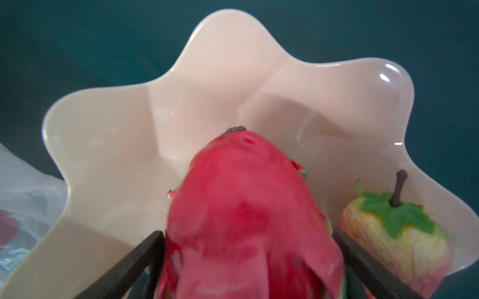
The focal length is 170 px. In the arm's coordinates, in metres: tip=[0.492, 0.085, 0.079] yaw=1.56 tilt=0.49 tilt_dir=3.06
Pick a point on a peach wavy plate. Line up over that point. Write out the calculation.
Peach wavy plate: at (207, 77)
Where the gripper would land: (240, 206)
Error right in the picture ≈ -0.026 m
Error up in the picture ≈ 0.103 m
Picture right, in the arm's axes = (cos(yaw), sin(yaw)) = (cos(1.56), sin(1.56)) = (0.011, 1.000)
Picture up, in the arm's axes = (-sin(yaw), cos(yaw)) = (-1.000, 0.011)
Move = error right × picture right + error up × picture up = -0.026 × (0.011, 1.000) + 0.103 × (-1.000, 0.011) = (-0.103, -0.025) m
Target = tip + move = (0.492, 0.085) + (-0.103, -0.025) = (0.389, 0.060) m
Distance to move = √((-0.103)² + (-0.025)²) = 0.106 m
Lined up already (within 0.02 m)? 0.106 ≥ 0.02, so no
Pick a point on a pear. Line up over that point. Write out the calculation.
Pear: at (397, 233)
Where the gripper would land: (240, 206)
Error right in the picture ≈ 0.098 m
Error up in the picture ≈ -0.002 m
Picture right, in the arm's axes = (cos(yaw), sin(yaw)) = (cos(1.56), sin(1.56)) = (0.011, 1.000)
Picture up, in the arm's axes = (-sin(yaw), cos(yaw)) = (-1.000, 0.011)
Move = error right × picture right + error up × picture up = 0.098 × (0.011, 1.000) + (-0.002) × (-1.000, 0.011) = (0.003, 0.098) m
Target = tip + move = (0.492, 0.085) + (0.003, 0.098) = (0.495, 0.183) m
Distance to move = √(0.003² + 0.098²) = 0.098 m
Lined up already (within 0.02 m)? 0.098 ≥ 0.02, so no
